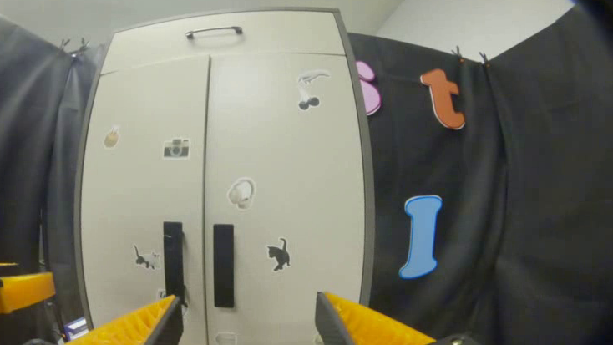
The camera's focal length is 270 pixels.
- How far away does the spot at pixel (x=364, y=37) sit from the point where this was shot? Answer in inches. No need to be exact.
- ~36 inches
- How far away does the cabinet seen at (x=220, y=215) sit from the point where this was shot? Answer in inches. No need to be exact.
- ~15 inches
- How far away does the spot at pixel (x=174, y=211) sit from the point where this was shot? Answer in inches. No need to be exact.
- ~15 inches
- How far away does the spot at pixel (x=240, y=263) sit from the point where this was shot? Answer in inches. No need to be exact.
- ~15 inches
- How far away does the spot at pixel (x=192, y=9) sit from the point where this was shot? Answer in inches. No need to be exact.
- ~61 inches
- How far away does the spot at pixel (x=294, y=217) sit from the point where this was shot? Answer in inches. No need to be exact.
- ~16 inches
